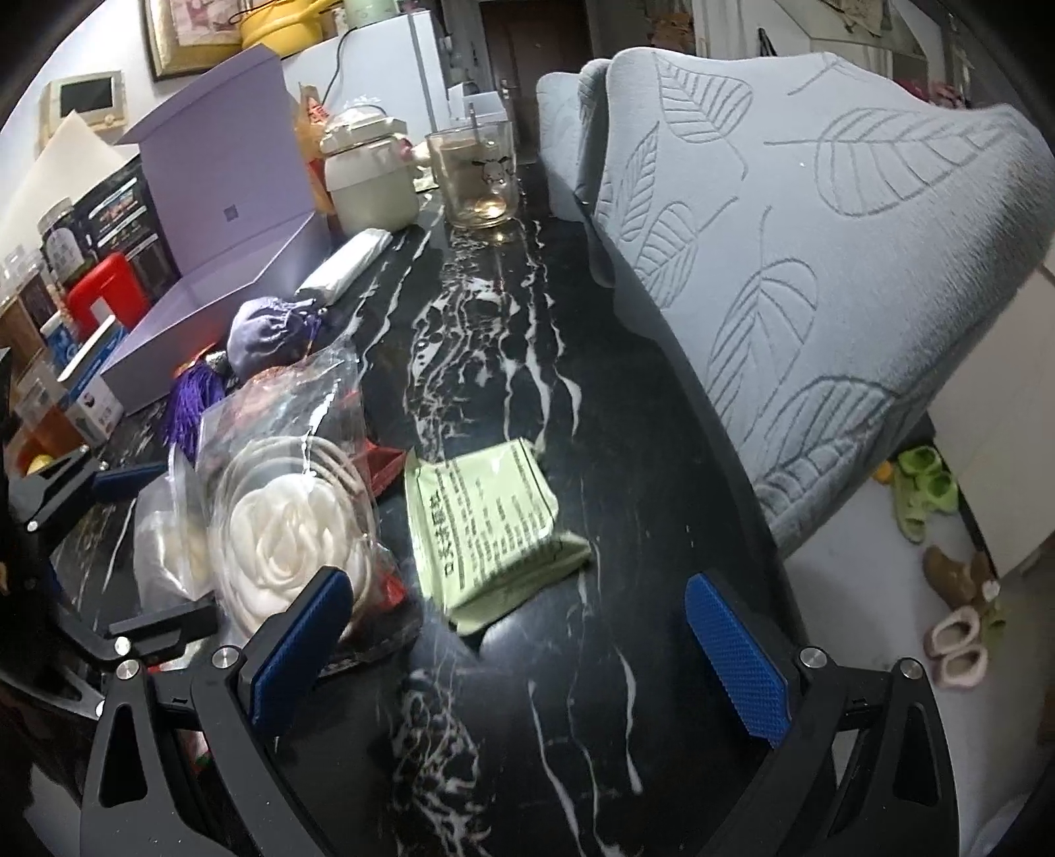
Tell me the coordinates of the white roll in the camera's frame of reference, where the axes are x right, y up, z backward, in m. (-0.159, 0.169, -0.318)
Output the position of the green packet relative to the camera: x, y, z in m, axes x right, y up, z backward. (-0.009, -0.026, -0.133)
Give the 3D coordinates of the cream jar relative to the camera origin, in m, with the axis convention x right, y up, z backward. (-0.156, 0.286, -0.338)
